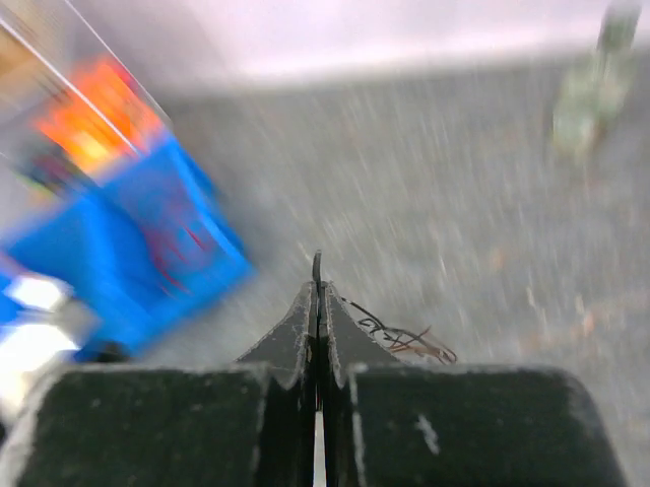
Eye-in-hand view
(1) Compare the surface at (518, 100) with the surface at (647, 269): which one is closer to the camera?
Solution: the surface at (647, 269)
(2) Compute the depth of the surface at (107, 85) in camera coordinates. No need to be exact.
Solution: 620 millimetres
(3) The surface at (311, 19) — depth? No need to be exact.
Solution: 629 millimetres
(4) How far is the surface at (574, 330) from where the picture was taken? No need to be exact.
Solution: 412 millimetres
(5) What's the camera depth reading for the surface at (325, 227)? No need to be exact.
Solution: 551 millimetres
(6) From this vantage point, how far off is the surface at (91, 236)? No need to be exact.
Solution: 517 millimetres
(7) How far off is the surface at (91, 236) from the surface at (574, 330)? No need to be exact.
Solution: 585 millimetres
(8) how far between the surface at (325, 227) and the surface at (518, 100)
No need to be exact.
Solution: 321 millimetres
